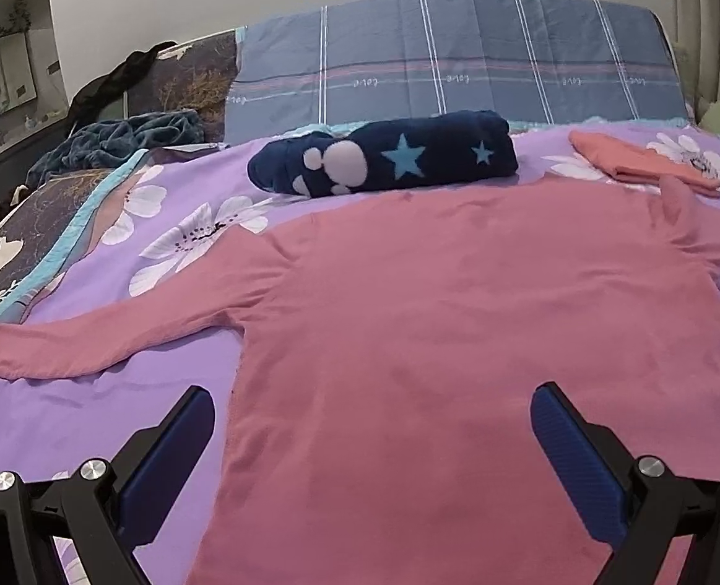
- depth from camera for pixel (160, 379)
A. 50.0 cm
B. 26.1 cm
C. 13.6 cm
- B
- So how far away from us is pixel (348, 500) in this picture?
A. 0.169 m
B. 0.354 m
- A
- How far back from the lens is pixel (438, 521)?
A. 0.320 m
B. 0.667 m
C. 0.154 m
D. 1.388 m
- C
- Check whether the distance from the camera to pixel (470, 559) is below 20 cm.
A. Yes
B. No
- A
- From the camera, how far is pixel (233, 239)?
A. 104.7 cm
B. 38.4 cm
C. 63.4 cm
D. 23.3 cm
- B
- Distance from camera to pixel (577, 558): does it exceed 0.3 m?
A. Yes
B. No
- B
